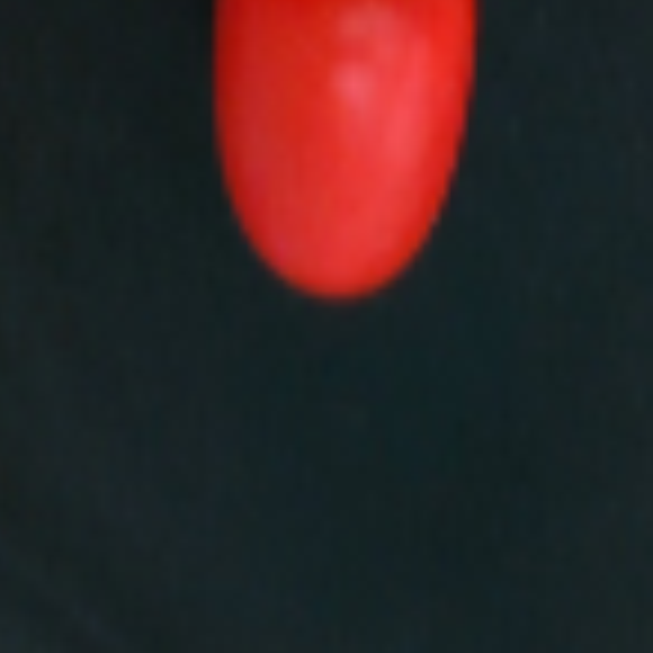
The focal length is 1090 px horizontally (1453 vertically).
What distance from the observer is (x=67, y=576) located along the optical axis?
0.960 ft

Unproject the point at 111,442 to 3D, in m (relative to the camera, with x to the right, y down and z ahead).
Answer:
(-0.052, 0.021, 0.272)

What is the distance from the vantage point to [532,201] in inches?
9.29

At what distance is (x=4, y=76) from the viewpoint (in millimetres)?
232

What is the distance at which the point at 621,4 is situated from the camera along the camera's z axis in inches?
8.47

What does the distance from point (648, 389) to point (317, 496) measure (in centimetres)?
8.4

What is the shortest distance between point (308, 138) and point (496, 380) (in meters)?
0.085

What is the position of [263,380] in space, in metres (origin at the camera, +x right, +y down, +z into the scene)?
(-0.015, 0.010, 0.261)

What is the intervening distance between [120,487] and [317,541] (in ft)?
0.165

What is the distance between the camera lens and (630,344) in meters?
0.250

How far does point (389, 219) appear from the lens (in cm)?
20.1

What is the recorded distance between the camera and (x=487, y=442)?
0.871 feet

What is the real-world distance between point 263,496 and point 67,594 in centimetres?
5.9

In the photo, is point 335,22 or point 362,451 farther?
point 362,451

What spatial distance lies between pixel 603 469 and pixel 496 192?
0.216ft

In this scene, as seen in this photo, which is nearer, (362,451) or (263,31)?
(263,31)

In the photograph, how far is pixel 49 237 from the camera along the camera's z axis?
0.813ft

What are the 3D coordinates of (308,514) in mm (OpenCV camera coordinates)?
(-5, 36, 278)

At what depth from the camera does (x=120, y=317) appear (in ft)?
0.838

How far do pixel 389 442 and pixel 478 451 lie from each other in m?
0.022

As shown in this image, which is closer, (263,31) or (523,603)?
(263,31)
